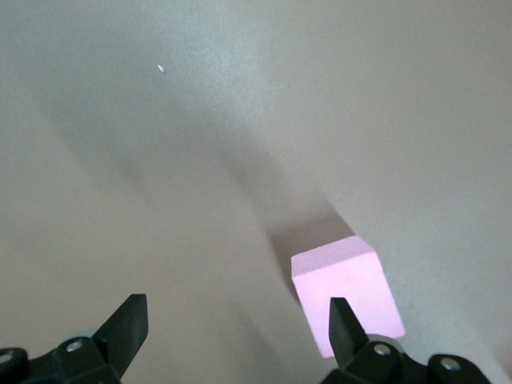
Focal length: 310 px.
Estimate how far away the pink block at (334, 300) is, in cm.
21.4
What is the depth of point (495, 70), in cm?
25.2
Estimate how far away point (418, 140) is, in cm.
26.0
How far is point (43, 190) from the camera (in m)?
0.287
